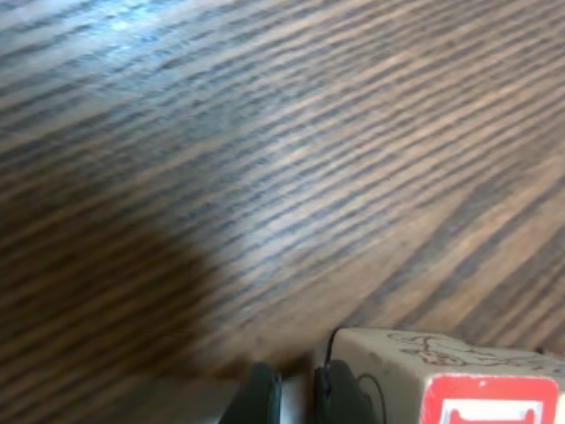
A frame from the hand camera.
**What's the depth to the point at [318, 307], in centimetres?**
10.5cm

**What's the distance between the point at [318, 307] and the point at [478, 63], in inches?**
2.5in

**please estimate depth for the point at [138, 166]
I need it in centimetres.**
8.9cm

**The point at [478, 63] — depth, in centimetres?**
11.1cm

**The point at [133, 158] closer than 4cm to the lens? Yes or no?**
No

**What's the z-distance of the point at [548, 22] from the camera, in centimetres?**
11.6cm

